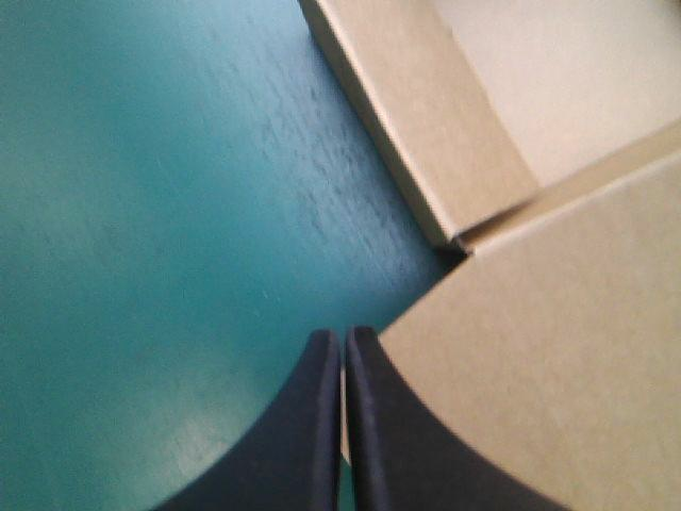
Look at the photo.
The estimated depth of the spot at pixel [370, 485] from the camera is seven centimetres.
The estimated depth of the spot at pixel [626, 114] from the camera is thirty-three centimetres.
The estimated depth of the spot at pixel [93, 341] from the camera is thirty-five centimetres.
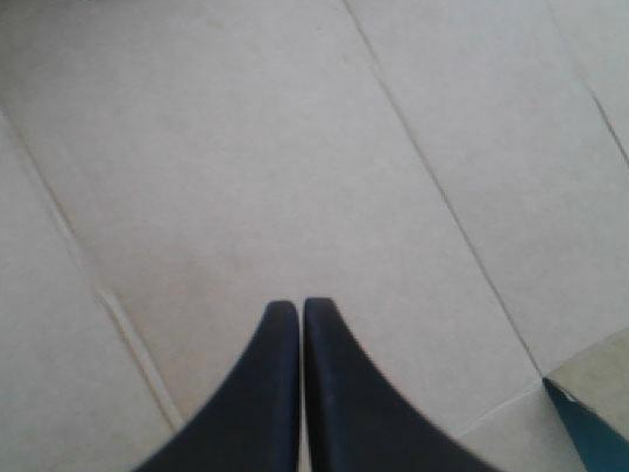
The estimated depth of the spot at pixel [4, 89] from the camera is twenty-seven centimetres.
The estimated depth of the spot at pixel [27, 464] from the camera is twenty-seven centimetres.
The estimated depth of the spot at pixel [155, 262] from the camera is twenty-eight centimetres.
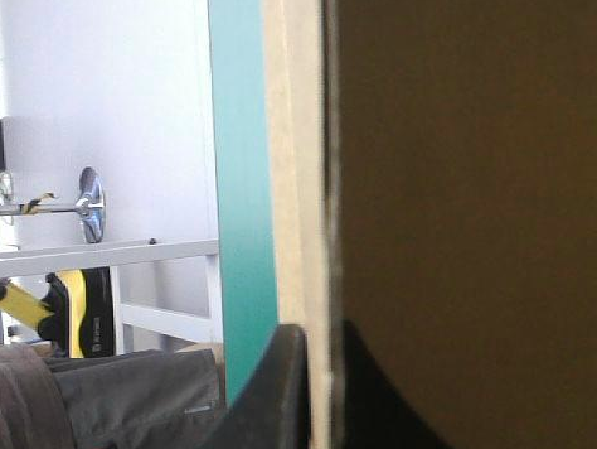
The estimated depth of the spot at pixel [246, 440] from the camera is eight centimetres.
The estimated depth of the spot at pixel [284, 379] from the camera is nine centimetres.
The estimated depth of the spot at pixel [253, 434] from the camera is eight centimetres.
